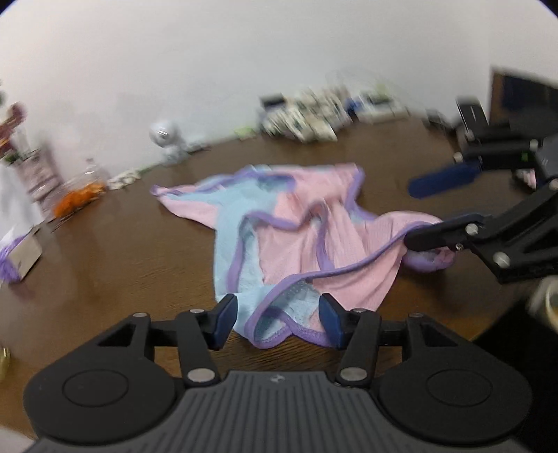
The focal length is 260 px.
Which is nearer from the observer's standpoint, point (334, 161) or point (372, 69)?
point (334, 161)

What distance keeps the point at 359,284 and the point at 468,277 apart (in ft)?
0.359

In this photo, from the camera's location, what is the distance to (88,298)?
0.272m

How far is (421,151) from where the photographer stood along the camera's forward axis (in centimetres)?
42.0

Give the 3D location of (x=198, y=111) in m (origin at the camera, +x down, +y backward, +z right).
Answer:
(-0.388, -0.734, -0.255)

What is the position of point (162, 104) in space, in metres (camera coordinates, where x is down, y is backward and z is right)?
(-0.408, -0.690, -0.369)

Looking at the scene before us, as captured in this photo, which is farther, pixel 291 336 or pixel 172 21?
pixel 172 21

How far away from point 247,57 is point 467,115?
2.105 ft

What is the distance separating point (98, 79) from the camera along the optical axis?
0.572 meters

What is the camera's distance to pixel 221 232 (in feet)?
0.974

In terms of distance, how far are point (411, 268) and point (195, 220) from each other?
0.953ft

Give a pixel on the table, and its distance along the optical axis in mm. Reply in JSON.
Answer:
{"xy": [122, 251], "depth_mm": 352}

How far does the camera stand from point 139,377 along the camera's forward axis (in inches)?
2.12

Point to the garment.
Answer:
(296, 237)

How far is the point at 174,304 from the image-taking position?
0.240 metres

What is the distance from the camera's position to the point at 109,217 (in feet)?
1.598

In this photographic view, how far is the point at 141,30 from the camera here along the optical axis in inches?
20.89

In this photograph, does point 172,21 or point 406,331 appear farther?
point 172,21

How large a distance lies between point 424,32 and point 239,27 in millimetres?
712
